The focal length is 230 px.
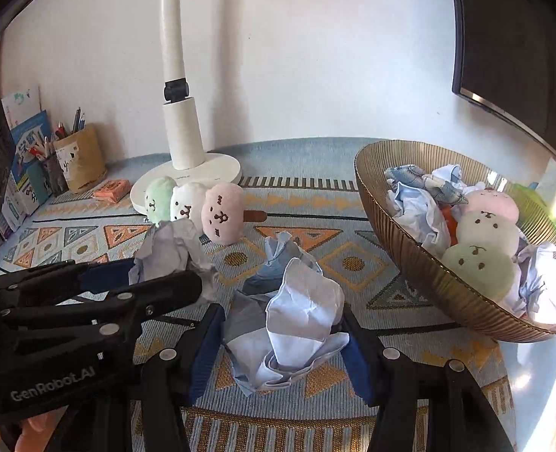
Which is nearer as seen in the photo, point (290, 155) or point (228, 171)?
point (228, 171)

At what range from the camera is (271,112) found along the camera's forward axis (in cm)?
33.4

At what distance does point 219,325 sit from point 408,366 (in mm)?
83

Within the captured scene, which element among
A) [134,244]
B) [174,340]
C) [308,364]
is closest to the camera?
[308,364]

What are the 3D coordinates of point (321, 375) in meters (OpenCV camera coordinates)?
(0.026, 0.089, 0.117)

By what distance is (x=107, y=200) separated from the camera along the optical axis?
0.287m

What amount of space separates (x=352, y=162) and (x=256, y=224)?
192mm

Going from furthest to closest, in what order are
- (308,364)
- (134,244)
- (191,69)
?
(191,69), (134,244), (308,364)

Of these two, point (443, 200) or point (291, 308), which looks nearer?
point (291, 308)

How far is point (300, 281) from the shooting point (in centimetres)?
8.6

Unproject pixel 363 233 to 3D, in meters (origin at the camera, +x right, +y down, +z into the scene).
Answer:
(0.084, 0.007, 0.220)

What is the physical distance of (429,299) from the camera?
115 mm

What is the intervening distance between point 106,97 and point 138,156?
0.147 meters

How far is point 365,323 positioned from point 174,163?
1.031 feet

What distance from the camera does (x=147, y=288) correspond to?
0.091 meters

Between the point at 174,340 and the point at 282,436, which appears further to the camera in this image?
the point at 174,340

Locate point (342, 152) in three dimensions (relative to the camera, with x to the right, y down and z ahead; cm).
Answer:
(9.9, -11.5, 34.2)

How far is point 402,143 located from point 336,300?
0.227m

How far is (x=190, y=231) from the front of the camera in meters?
0.127

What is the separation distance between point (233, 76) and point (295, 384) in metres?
0.379

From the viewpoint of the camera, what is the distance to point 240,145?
1.211 ft

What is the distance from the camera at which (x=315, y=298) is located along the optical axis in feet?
0.276

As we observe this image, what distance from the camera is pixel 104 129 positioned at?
0.347 metres
